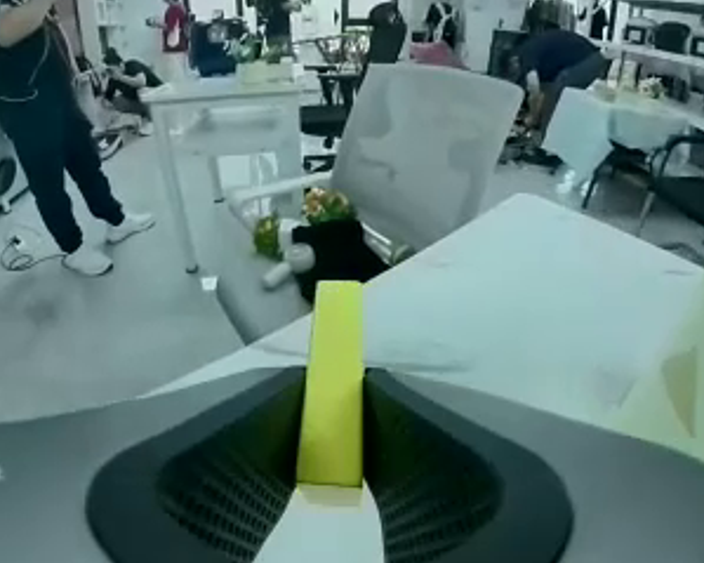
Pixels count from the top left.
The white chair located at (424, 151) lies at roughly 0.721 m from the camera.
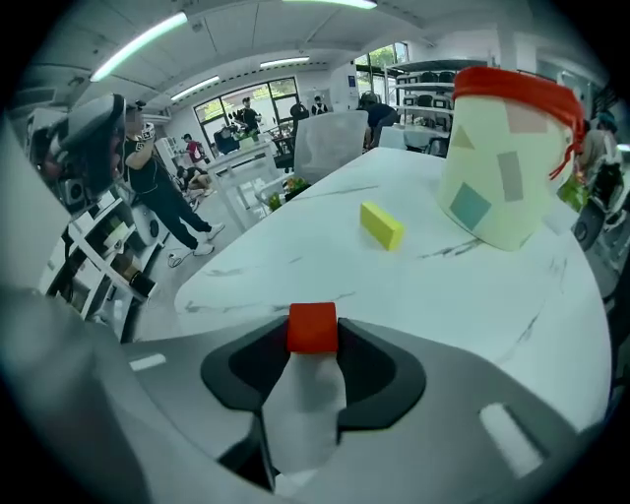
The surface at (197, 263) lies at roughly 1.416 m from the camera.
